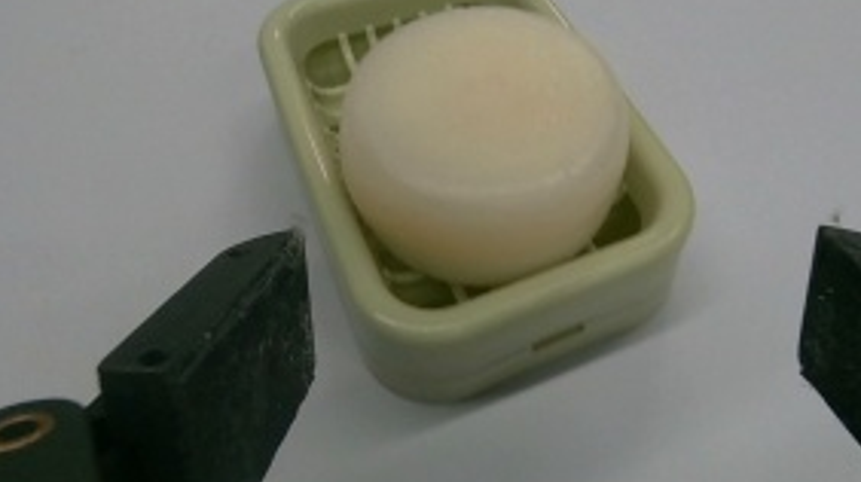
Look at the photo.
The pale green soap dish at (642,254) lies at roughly 0.149 m from the camera.
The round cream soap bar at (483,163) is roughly 0.065 m across.
